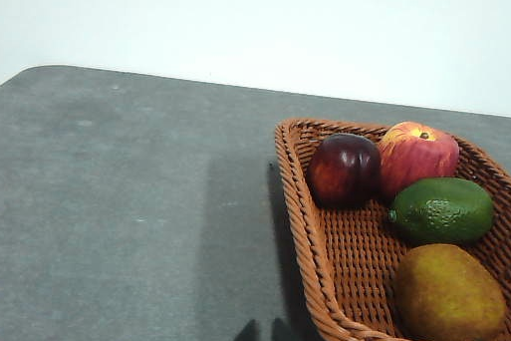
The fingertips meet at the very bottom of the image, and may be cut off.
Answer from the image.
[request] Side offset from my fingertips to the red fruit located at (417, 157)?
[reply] Right by 12.4 centimetres
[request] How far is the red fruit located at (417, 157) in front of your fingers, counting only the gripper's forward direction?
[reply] 26.7 centimetres
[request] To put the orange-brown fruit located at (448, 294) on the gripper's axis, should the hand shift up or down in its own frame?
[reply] Down
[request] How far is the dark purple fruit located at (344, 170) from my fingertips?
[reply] 26.6 centimetres
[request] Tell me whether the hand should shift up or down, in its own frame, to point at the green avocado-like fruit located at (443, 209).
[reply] Down
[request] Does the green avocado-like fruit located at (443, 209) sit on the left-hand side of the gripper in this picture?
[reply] No
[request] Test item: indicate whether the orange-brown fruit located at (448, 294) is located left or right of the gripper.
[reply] Right
